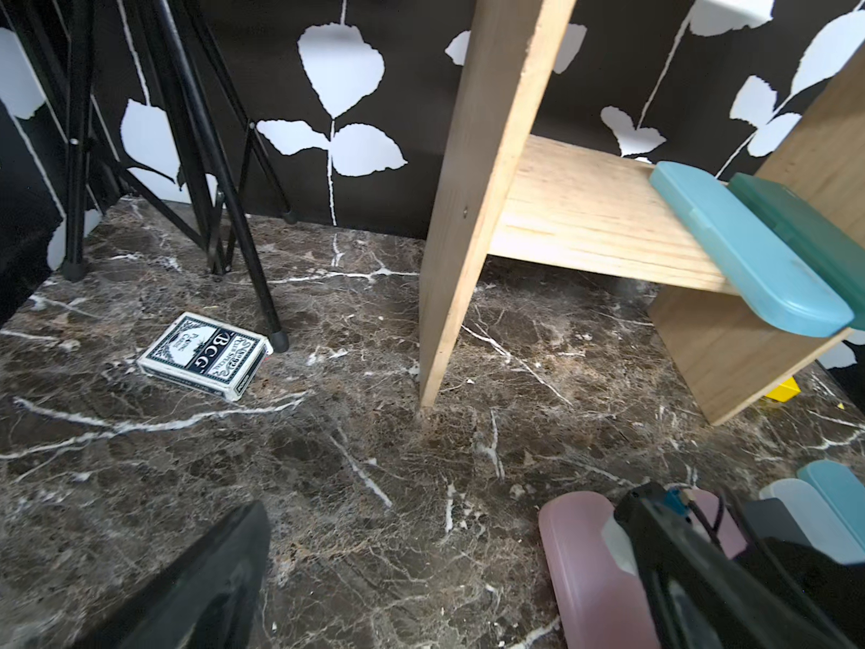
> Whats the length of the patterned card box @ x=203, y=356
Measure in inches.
I make the patterned card box @ x=203, y=356 about 3.8 in.
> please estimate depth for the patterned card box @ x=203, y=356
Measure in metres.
Maybe 0.355 m.
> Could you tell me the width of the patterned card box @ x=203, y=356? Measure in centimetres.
Approximately 6.8 cm.
